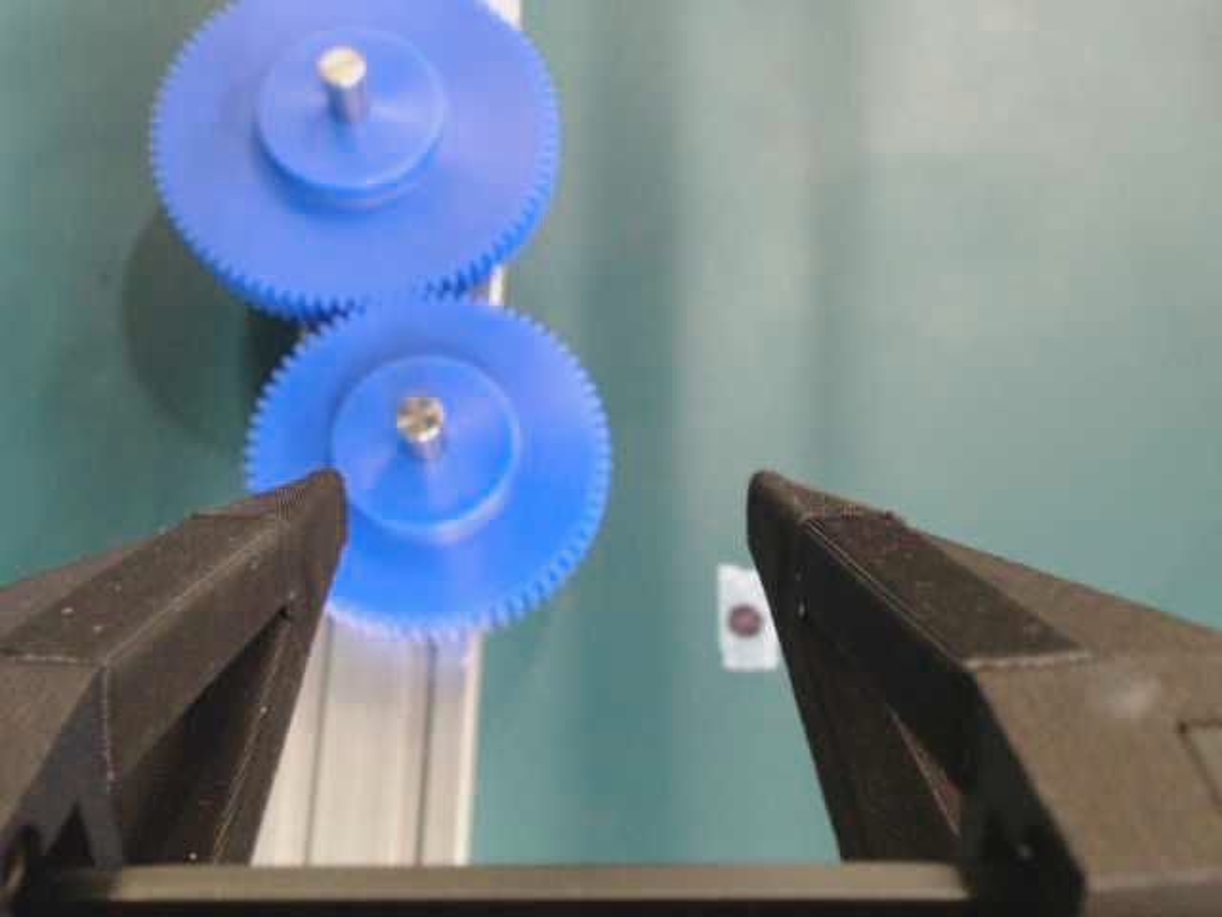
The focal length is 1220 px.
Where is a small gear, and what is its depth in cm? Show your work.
Pixel: (354, 153)
Endpoints: (153, 160), (556, 160)
Apparent size = 556 - 153 = 403 px
Actual size ≈ 11.9 cm
Distance = focal length * actual size / apparent size = 1220 * 11.9 / 403 = 36.0 cm
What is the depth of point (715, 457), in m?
0.381
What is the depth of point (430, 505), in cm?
31.7
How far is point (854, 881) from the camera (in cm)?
8.5
